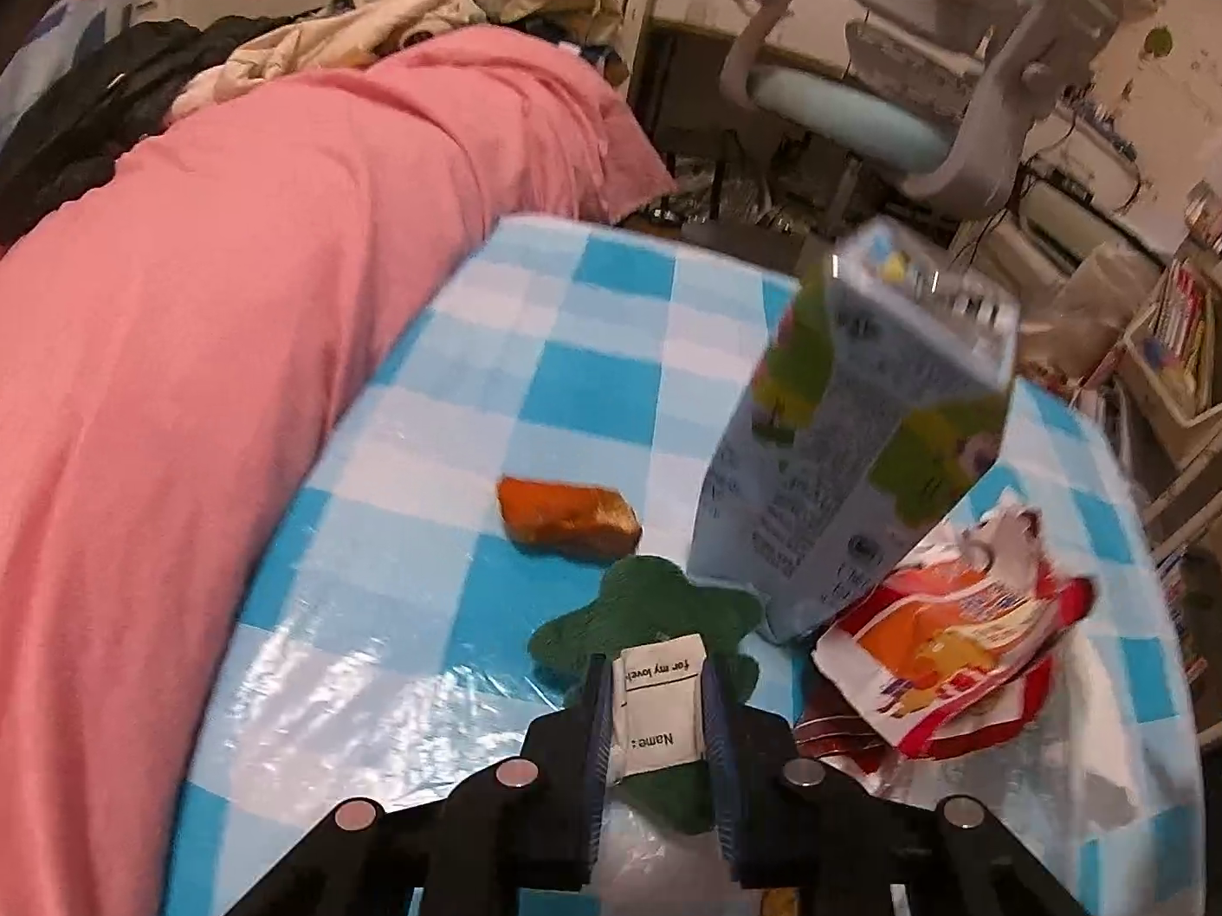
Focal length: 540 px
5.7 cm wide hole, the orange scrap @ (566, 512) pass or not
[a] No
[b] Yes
[b] Yes
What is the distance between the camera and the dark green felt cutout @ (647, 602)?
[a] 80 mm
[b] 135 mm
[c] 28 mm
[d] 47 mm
[b] 135 mm
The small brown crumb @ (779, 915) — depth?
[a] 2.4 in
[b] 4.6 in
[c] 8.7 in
[b] 4.6 in
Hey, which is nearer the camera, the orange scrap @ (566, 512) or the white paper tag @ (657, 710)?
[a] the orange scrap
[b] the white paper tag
[b] the white paper tag
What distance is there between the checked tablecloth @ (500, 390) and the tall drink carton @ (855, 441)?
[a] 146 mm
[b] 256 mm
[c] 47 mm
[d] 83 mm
[a] 146 mm
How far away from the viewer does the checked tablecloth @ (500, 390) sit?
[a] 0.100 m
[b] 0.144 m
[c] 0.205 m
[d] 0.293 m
[c] 0.205 m
